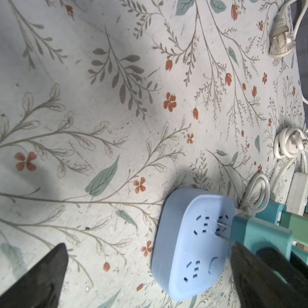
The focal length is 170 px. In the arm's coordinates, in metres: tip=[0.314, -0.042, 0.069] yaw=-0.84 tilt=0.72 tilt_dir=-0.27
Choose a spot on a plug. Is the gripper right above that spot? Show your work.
Plug: pixel (259, 234)
Spot straight below the gripper: (104, 215)
Error right in the picture: about 0.107 m
Error up in the picture: about -0.019 m
Picture right, in the arm's axes = (cos(yaw), sin(yaw)) = (cos(-0.84), sin(-0.84)) = (0.667, -0.745)
Picture up, in the arm's axes = (-sin(yaw), cos(yaw)) = (0.745, 0.667)
Move = error right * picture right + error up * picture up = 0.107 * (0.667, -0.745) + (-0.019) * (0.745, 0.667) = (0.057, -0.092) m
Target = tip + move = (0.314, -0.042) + (0.057, -0.092) = (0.371, -0.134) m
Length of the move = sqrt(0.057^2 + (-0.092)^2) = 0.108 m
Lined up (within 0.02 m)? 0.108 >= 0.02, so no
